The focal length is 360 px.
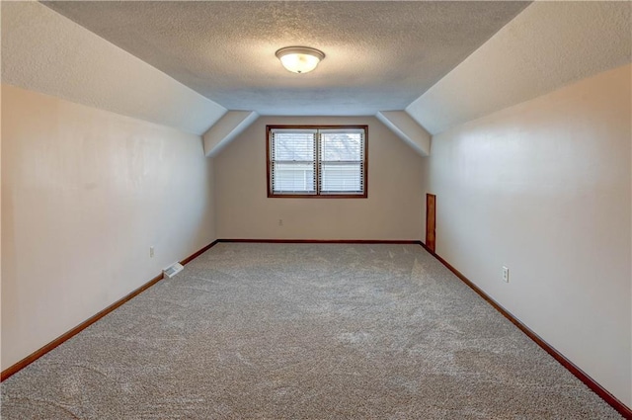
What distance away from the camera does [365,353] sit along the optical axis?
2455 mm

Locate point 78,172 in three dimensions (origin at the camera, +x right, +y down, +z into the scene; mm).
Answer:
(-1864, -295, 2838)

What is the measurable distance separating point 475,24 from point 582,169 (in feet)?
3.51

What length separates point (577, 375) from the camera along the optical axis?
2.14 m

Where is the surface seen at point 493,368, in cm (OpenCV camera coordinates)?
(110, 98, 225)

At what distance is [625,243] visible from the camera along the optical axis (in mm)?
1832

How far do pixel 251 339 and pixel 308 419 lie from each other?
38.4 inches

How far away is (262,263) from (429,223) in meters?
2.65

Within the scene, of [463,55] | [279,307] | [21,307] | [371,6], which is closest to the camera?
[371,6]

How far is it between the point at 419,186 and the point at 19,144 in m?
5.24

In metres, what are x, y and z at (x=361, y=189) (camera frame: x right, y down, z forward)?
(0.79, -0.36, 6.19)

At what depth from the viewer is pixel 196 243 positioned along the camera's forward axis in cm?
531

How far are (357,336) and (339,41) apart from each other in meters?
2.11

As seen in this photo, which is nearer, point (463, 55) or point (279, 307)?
point (463, 55)

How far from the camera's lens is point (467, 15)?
6.64 ft

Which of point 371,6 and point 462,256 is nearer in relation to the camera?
point 371,6

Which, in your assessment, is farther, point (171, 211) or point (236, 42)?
point (171, 211)

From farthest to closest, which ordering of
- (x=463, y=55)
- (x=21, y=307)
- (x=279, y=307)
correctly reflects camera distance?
(x=279, y=307), (x=463, y=55), (x=21, y=307)

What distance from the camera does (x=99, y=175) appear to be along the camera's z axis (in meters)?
3.10

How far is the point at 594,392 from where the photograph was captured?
6.51 ft

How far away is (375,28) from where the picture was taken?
223cm

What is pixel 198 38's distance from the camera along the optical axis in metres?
2.39

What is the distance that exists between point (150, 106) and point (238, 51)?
1.45 m
